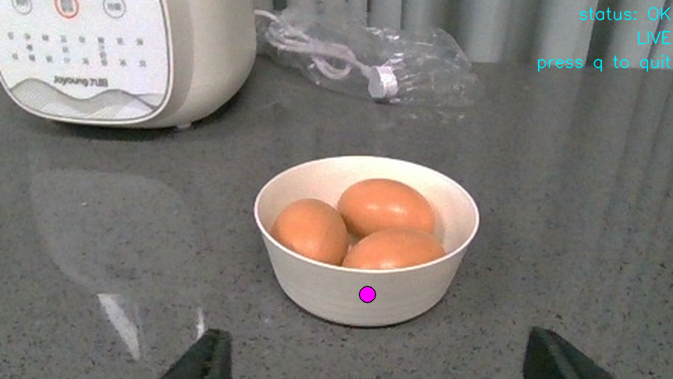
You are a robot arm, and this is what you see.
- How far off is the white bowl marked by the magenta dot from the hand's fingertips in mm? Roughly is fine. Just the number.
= 187
